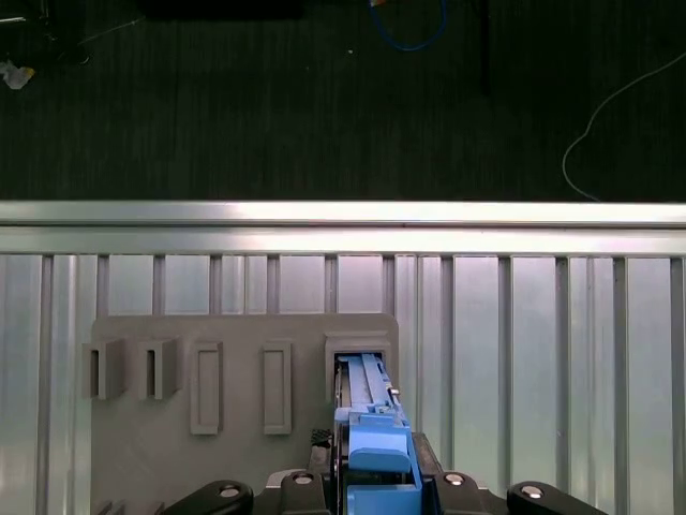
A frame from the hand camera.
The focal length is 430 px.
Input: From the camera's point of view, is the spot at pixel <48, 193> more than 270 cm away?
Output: No.
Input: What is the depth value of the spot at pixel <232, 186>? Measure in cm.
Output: Approximately 110.4 cm.
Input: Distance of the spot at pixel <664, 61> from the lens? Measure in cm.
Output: Approximately 111.7 cm.
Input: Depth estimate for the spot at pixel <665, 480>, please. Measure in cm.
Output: Approximately 28.6 cm.
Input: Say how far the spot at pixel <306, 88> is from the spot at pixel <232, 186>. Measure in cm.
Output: Approximately 32.4 cm.
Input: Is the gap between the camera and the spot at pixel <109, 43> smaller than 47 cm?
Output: No.
